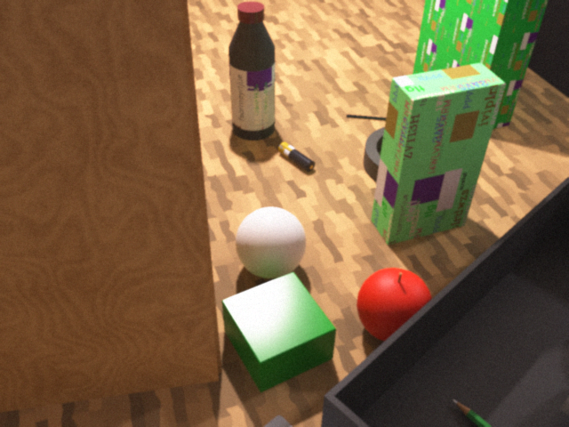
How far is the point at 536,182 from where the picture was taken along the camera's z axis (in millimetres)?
702

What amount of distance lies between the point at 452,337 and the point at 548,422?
0.324 ft

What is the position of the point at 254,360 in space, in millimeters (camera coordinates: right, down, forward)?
(-23, 115, 478)

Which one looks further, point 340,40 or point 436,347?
point 340,40

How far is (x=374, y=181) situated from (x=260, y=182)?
0.131 metres

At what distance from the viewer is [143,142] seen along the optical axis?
33.7 centimetres

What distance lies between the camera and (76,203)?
35.7cm

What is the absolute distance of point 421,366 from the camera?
0.512 m

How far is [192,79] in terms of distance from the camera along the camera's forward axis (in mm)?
326

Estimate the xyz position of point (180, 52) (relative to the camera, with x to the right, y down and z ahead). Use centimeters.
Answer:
(-5.2, -8.1, 30.6)

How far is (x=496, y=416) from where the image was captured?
0.479 meters

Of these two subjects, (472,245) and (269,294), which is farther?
(472,245)

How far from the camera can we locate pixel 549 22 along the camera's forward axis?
129.2 cm

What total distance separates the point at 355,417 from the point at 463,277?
0.515ft

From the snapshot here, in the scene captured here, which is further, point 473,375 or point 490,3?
point 490,3

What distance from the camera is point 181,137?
13.36 inches

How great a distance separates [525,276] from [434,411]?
185 mm
